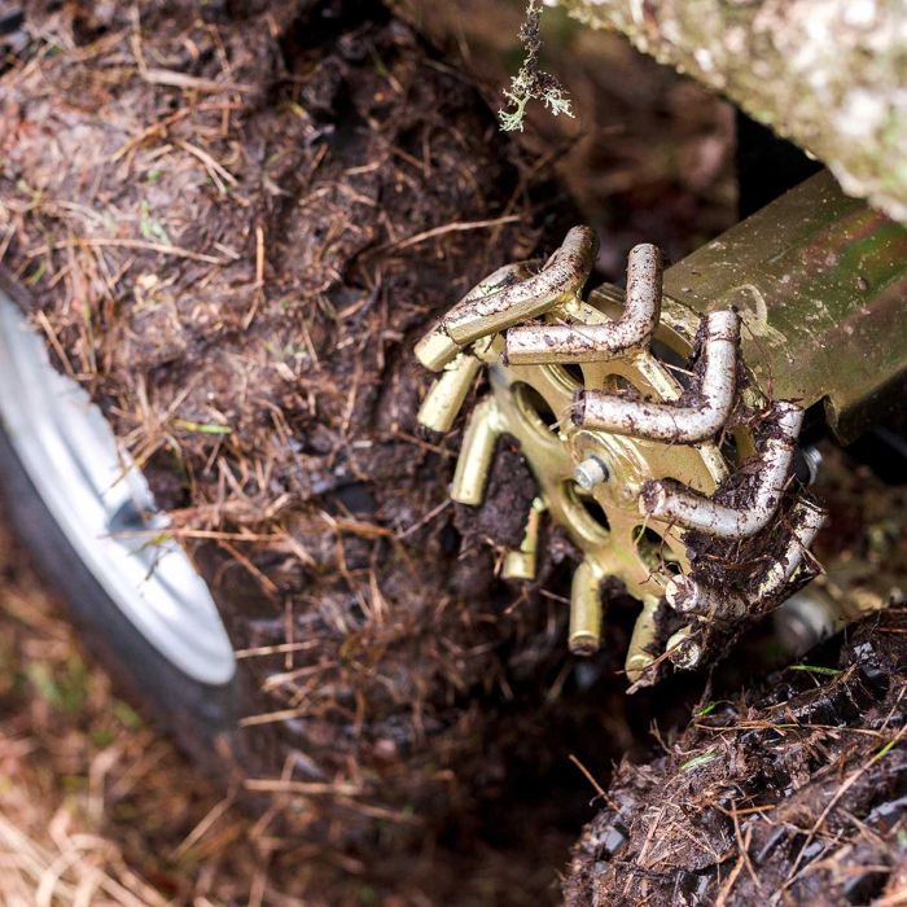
[request] For this image, determine the depth of the gold painted tine @ <526, 292>. Tell me briefly.
[reply] I'd say 1.03 metres.
[request] Work out how far the metal tine @ <674, 412> is from the camera's viewpoint. Tell me briefly.
[reply] It's 0.98 metres away.
[request] Pick the nearer of the spot at pixel <862, 516> and the spot at pixel <239, 450>. Tell me briefly.
[reply] The spot at pixel <239, 450> is closer to the camera.
